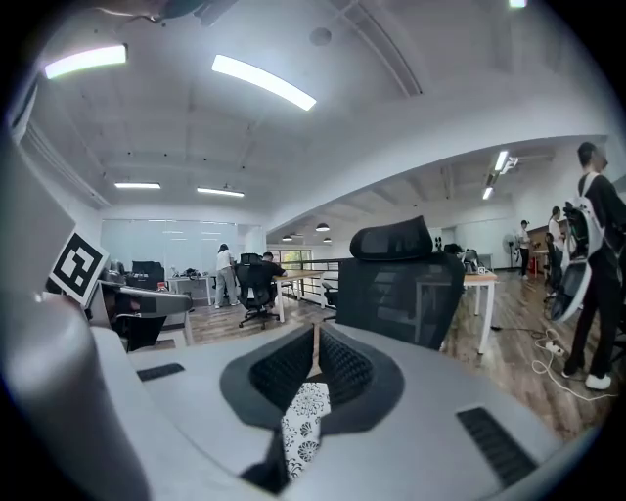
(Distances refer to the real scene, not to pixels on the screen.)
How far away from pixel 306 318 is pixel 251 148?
3.62 metres

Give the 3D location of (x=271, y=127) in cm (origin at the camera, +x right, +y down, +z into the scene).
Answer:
(-83.1, -230.4, 226.3)

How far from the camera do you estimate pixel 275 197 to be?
433.2 cm

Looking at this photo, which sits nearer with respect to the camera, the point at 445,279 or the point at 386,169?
the point at 445,279

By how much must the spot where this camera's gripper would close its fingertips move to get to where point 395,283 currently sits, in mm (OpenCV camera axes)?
(293, 67, 376)

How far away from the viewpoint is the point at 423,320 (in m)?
0.37

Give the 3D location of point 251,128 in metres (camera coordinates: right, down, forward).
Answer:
(-1.187, -2.262, 2.178)

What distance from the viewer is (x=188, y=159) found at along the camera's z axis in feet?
8.38

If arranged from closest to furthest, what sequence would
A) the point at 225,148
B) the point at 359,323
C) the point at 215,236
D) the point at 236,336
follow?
the point at 359,323, the point at 236,336, the point at 225,148, the point at 215,236

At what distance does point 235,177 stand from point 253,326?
150.30 inches

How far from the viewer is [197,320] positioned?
2146 mm

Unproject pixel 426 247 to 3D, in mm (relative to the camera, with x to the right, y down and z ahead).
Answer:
(359, -8, 410)

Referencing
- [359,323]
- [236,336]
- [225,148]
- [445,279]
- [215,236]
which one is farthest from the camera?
[215,236]

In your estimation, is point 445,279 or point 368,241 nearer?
point 445,279

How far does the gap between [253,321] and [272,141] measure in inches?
138.00

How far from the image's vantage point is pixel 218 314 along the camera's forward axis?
2540mm

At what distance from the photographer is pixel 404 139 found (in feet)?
5.14

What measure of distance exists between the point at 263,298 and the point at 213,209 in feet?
11.39

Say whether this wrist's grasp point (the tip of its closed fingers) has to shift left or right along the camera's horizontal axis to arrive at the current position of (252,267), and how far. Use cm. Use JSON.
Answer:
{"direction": "left", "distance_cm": 89.5}

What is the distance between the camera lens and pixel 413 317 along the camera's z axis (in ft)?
1.30

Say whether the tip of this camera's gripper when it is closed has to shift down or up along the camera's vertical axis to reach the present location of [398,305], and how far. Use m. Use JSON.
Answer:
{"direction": "down", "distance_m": 0.139}

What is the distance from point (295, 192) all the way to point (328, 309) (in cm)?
279.0

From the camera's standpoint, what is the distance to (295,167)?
11.108 feet

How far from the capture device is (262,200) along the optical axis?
4684mm

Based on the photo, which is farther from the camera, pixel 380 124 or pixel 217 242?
pixel 217 242

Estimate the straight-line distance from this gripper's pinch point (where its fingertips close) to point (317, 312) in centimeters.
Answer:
267.0

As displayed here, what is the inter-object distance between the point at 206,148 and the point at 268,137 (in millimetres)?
1423
